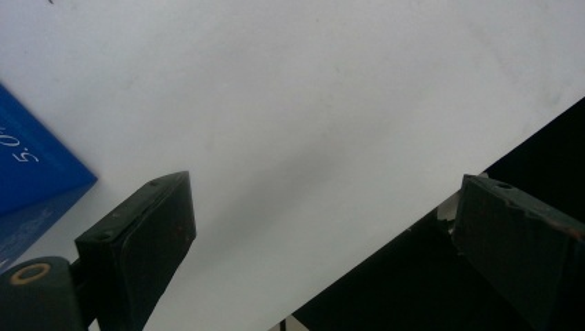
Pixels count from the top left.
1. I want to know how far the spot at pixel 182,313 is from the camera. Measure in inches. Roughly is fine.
About 7 in
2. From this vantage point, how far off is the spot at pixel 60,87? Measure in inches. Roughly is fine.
About 6 in
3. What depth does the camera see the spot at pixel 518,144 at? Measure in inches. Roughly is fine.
About 7 in
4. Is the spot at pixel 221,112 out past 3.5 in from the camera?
Yes
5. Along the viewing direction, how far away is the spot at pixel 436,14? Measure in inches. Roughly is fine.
About 6 in
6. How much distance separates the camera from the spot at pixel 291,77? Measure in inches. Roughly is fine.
About 6 in
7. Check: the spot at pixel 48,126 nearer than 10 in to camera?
Yes
